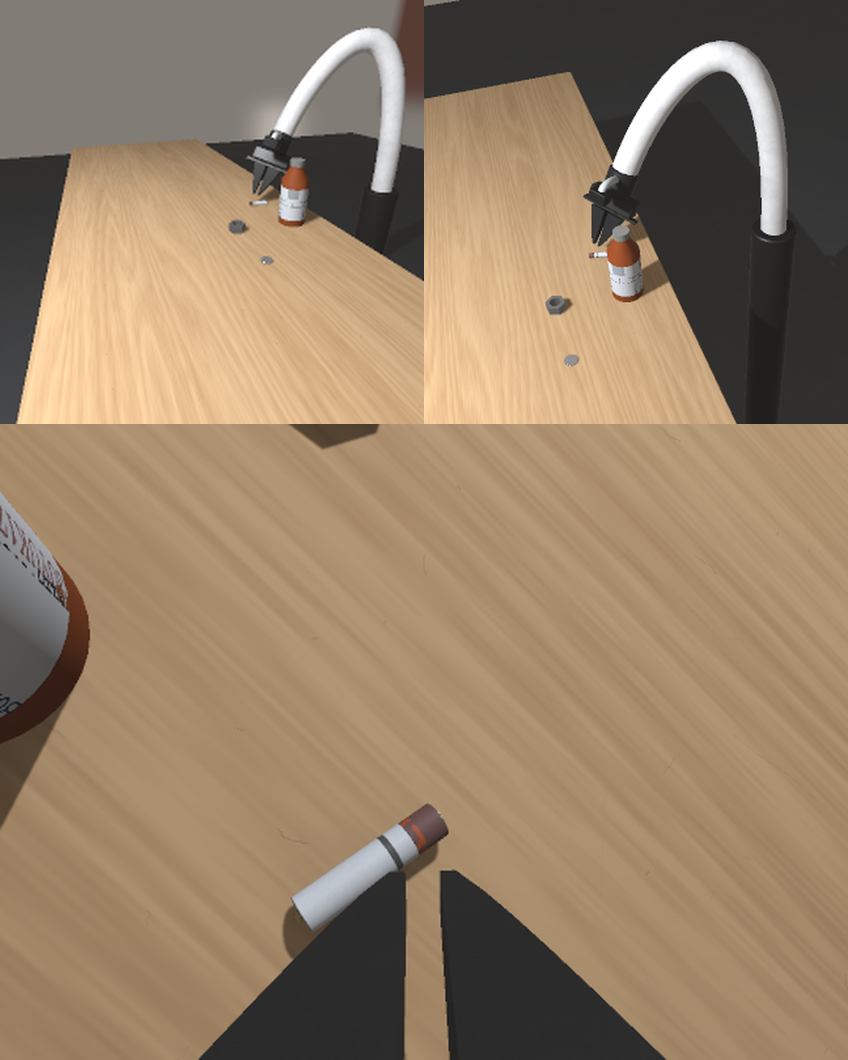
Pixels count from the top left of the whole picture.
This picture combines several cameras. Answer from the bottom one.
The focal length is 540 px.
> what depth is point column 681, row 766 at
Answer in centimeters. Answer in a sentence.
In this image, the depth of point column 681, row 766 is roughly 18.2 cm.
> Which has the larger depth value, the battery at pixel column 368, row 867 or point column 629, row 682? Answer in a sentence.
Comparing point column 629, row 682 and the battery at pixel column 368, row 867, the more distant object is point column 629, row 682.
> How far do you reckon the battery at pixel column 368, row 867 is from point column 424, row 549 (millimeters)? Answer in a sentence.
The direct distance between the battery at pixel column 368, row 867 and point column 424, row 549 works out to 98 mm.
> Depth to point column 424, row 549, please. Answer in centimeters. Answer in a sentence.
The z-distance from the camera to point column 424, row 549 is 17.0 cm.
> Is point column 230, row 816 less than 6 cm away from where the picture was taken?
no
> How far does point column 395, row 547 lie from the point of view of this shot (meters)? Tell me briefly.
Point column 395, row 547 sits 0.167 m from the camera.
